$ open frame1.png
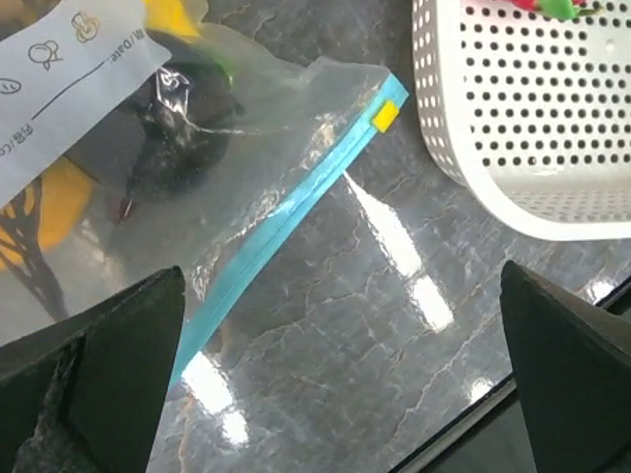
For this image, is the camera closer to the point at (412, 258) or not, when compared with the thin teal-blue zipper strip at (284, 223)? no
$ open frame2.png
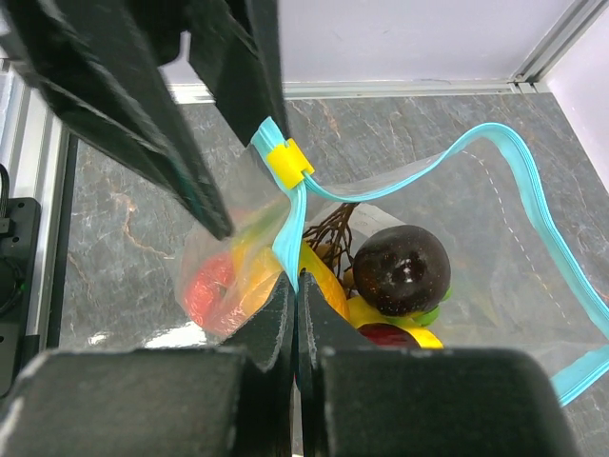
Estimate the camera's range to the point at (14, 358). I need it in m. 0.335 m
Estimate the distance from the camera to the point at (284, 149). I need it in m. 0.126 m
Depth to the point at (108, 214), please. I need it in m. 0.413 m
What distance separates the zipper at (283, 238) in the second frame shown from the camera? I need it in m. 0.128 m
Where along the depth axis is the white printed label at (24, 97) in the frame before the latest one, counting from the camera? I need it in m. 0.181 m
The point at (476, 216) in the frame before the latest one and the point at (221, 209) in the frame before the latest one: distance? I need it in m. 0.189 m
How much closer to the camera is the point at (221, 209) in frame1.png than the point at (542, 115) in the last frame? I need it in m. 0.331 m
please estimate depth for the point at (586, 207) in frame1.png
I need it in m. 0.314 m
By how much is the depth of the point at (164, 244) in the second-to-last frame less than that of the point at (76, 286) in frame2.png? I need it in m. 0.140 m
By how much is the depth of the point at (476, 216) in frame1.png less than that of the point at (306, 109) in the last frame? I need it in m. 0.156 m
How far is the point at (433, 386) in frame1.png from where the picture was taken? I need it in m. 0.367 m
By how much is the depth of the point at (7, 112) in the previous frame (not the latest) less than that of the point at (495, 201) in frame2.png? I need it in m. 0.310 m
